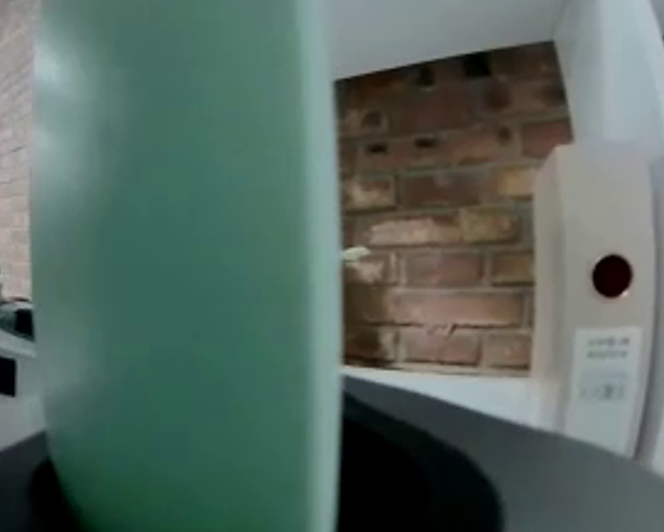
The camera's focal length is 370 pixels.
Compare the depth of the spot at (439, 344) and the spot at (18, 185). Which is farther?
spot at (18, 185)
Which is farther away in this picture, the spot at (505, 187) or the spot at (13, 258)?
spot at (13, 258)
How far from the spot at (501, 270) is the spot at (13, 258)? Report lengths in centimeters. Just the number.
147.6
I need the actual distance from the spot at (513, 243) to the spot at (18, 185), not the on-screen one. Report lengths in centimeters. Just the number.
148.6
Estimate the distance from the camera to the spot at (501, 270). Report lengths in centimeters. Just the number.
53.5
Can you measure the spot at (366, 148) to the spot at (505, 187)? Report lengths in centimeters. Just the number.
21.7
